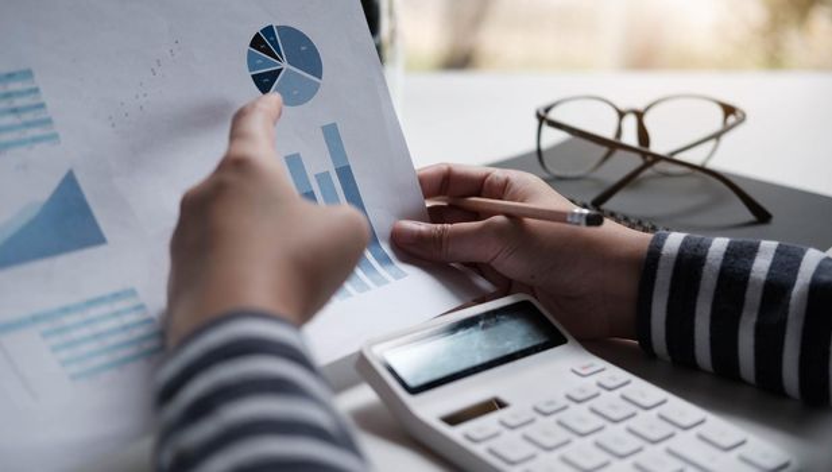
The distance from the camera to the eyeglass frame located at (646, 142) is 0.85 m.
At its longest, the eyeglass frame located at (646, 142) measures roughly 0.15 m.
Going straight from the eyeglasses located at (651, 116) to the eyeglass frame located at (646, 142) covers 0.15 m.
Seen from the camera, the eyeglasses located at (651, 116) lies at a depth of 0.99 m.
